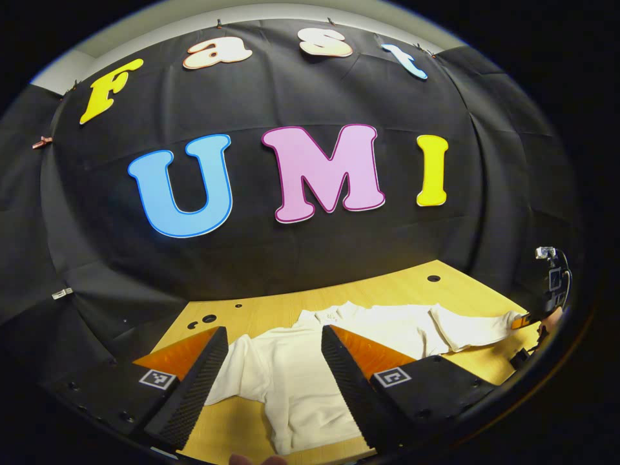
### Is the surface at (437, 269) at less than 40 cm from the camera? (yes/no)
no

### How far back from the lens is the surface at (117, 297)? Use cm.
49.4

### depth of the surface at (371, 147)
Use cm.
57.6

